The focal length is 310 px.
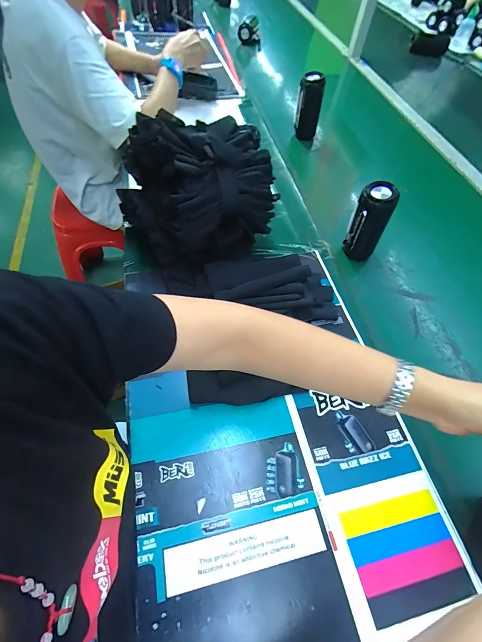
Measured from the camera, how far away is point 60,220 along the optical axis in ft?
3.15

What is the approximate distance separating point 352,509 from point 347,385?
0.17 meters

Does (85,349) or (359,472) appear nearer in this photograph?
(85,349)

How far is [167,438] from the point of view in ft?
1.36

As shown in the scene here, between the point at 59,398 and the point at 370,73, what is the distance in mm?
1480

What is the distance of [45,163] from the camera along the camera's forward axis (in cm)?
83.2

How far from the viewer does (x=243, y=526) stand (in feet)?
1.20

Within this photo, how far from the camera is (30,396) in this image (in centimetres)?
18.2

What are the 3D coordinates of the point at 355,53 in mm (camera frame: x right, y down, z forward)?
(402, -941, 1090)

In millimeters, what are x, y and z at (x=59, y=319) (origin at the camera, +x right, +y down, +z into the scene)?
(-114, -1, 195)

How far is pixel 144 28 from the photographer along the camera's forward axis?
3.458 feet

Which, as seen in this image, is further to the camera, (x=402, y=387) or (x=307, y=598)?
(x=307, y=598)

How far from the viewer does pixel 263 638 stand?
31.4cm

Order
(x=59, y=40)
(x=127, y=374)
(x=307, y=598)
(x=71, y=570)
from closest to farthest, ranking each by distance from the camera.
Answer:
(x=71, y=570) → (x=127, y=374) → (x=307, y=598) → (x=59, y=40)

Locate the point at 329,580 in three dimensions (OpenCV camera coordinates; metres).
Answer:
(0.098, 0.287, 0.343)

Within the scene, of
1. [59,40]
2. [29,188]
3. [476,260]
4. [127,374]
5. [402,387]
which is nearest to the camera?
[127,374]

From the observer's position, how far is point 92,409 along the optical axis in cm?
23.4

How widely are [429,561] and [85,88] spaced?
0.94 m

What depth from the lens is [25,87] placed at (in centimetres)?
63.5

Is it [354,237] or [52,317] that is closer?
[52,317]

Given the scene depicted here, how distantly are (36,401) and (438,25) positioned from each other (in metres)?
1.86

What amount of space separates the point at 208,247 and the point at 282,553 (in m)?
0.43

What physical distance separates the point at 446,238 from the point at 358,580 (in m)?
0.66
